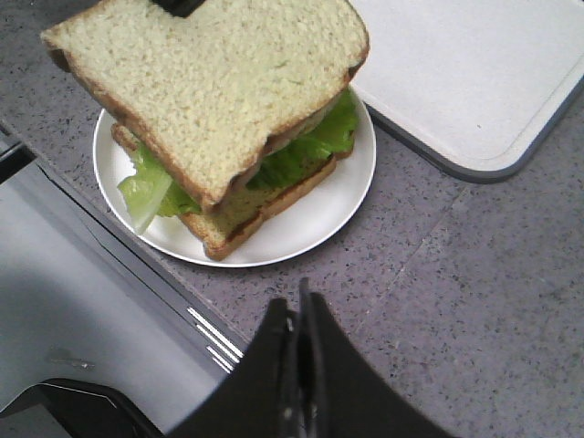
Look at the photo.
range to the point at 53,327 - 106.8cm.
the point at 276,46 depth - 23.8cm.
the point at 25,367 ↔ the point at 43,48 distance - 93.0cm.
